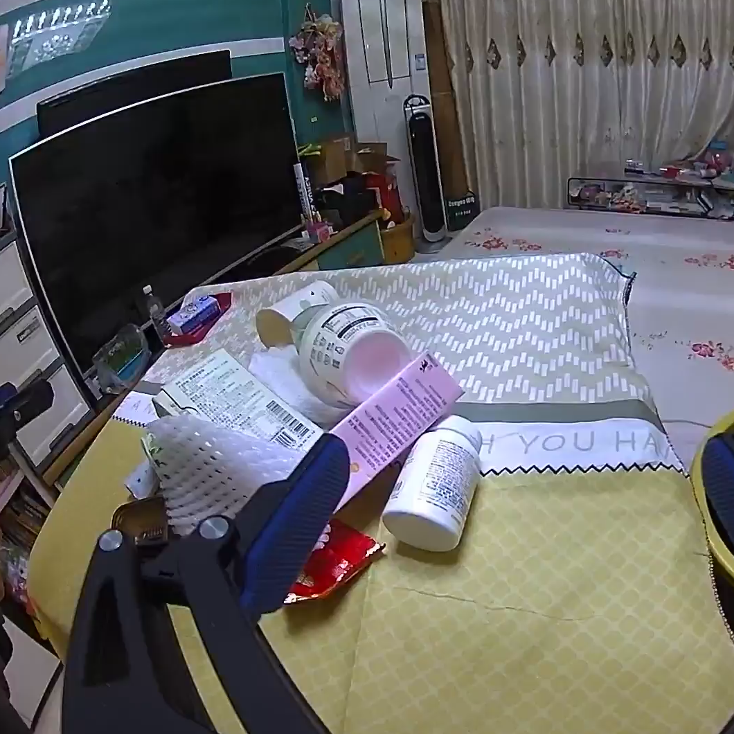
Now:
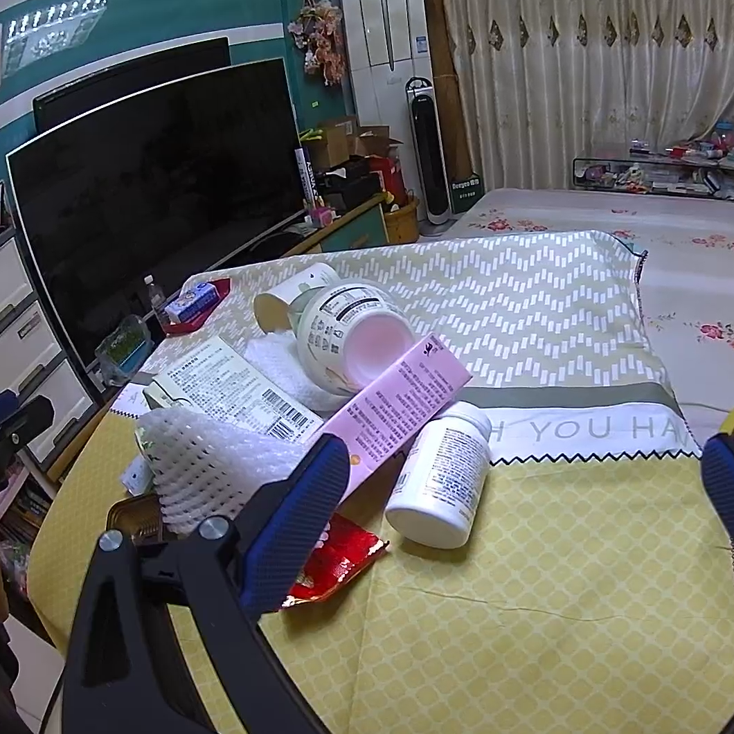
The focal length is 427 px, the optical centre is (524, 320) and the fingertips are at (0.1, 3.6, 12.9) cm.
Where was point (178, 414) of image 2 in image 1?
[187, 422]
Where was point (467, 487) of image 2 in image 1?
[458, 494]
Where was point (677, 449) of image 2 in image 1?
[657, 461]
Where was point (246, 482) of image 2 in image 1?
[251, 486]
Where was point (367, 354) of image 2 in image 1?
[367, 369]
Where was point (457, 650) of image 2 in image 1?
[447, 646]
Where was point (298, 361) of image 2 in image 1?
[299, 374]
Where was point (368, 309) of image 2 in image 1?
[368, 328]
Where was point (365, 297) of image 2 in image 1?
[365, 316]
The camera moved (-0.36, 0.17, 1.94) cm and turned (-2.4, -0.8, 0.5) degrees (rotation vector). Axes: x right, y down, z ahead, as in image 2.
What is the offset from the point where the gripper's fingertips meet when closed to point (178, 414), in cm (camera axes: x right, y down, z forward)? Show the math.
Match in image 1: (187, 422)
Lens distortion: too large to triangulate
Estimated depth ≈ 19.2 cm
Right of the camera ≈ -21.1 cm
Down from the camera ≈ 5.7 cm
From the fingertips = (right, down, depth) - fingertips = (-21.1, 5.7, 19.2) - (0.1, 3.6, 12.9) = (-21.2, 2.1, 6.3) cm
If I closed now, would that point be between the fingertips? no
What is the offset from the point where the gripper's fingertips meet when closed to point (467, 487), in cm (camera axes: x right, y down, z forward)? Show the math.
Match in image 1: (458, 494)
Lens distortion: too large to triangulate
Estimated depth ≈ 21.0 cm
Right of the camera ≈ -3.0 cm
Down from the camera ≈ 8.8 cm
From the fingertips = (right, down, depth) - fingertips = (-3.0, 8.8, 21.0) - (0.1, 3.6, 12.9) = (-3.1, 5.2, 8.1) cm
If I closed now, would that point be between the fingertips? no
